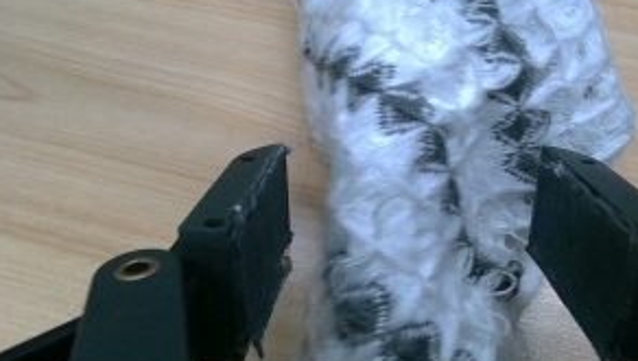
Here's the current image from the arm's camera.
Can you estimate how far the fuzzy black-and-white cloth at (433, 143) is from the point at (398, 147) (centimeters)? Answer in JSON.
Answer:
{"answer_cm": 0.6}
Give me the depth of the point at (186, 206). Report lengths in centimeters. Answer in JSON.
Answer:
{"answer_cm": 13.0}
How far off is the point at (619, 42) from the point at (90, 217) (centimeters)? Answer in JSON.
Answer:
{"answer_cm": 18.4}
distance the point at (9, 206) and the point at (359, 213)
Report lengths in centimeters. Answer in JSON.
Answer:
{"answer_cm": 9.9}
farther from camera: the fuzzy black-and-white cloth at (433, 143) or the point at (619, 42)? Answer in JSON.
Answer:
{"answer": "point at (619, 42)"}
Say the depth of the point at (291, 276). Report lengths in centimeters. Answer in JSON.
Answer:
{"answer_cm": 11.9}
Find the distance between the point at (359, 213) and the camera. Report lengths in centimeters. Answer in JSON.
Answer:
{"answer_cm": 8.1}
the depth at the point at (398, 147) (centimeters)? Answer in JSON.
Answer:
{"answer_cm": 8.4}
